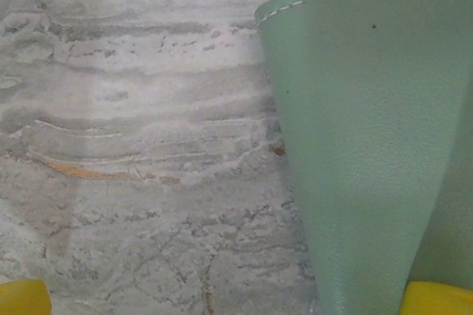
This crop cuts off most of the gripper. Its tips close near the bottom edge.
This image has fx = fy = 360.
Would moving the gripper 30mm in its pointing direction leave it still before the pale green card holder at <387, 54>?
no
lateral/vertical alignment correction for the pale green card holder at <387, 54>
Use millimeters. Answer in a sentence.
The gripper is lined up with the pale green card holder at <387, 54> once it moves 37mm to the right and 60mm up.
